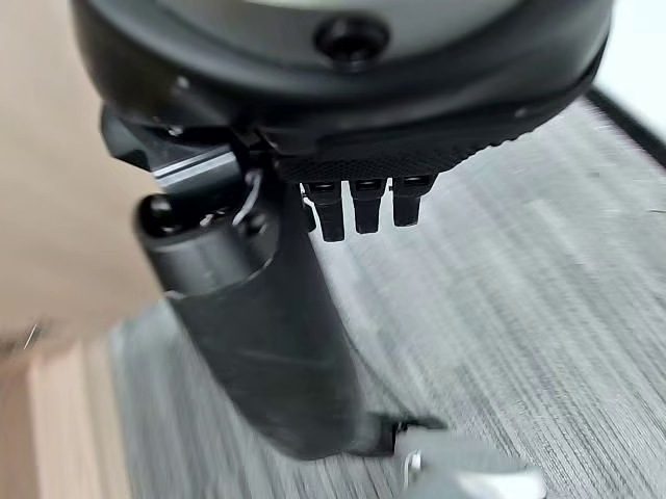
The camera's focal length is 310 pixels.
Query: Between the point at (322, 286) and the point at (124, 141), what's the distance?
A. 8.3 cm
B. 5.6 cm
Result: B
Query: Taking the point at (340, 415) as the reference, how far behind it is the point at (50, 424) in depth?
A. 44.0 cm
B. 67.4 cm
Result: A
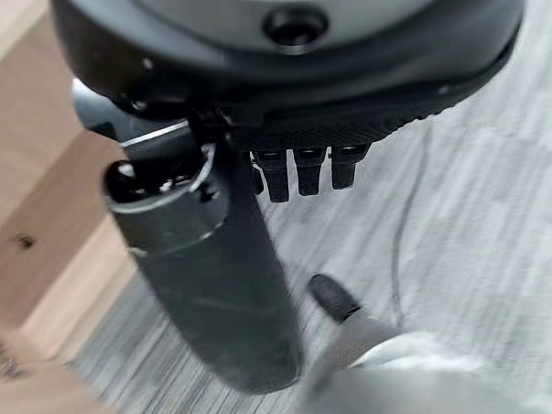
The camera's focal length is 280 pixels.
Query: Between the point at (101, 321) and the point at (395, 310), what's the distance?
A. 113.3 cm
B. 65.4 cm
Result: B
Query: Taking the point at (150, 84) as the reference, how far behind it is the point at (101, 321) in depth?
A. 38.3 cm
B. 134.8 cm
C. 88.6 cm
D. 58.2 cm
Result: D
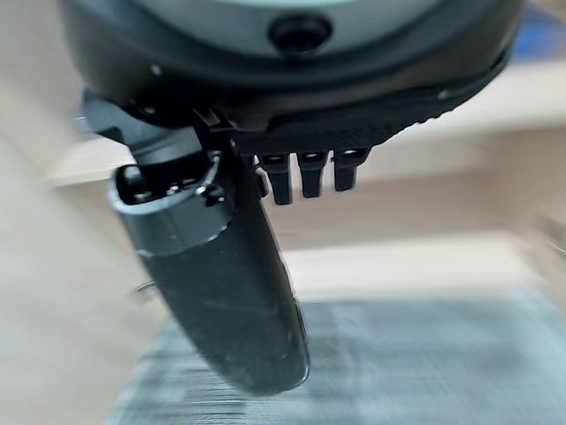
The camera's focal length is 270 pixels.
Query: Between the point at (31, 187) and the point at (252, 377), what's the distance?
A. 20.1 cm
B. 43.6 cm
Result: B
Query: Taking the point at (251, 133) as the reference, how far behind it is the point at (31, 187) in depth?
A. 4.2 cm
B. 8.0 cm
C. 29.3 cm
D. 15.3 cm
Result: C
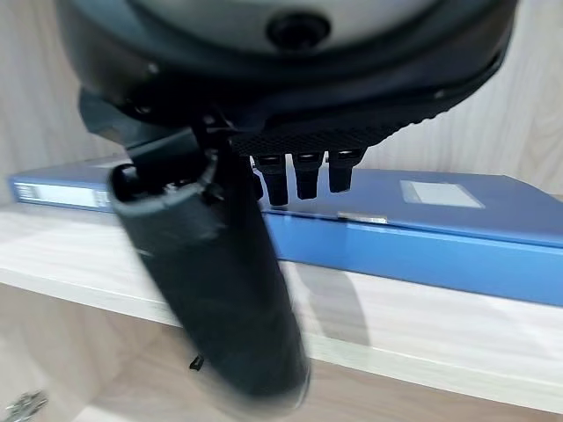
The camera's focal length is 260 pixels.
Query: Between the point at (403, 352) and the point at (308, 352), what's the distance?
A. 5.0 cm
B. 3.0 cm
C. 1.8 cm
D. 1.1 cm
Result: A
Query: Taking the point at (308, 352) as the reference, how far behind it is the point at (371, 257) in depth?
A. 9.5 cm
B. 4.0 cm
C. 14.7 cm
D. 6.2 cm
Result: B
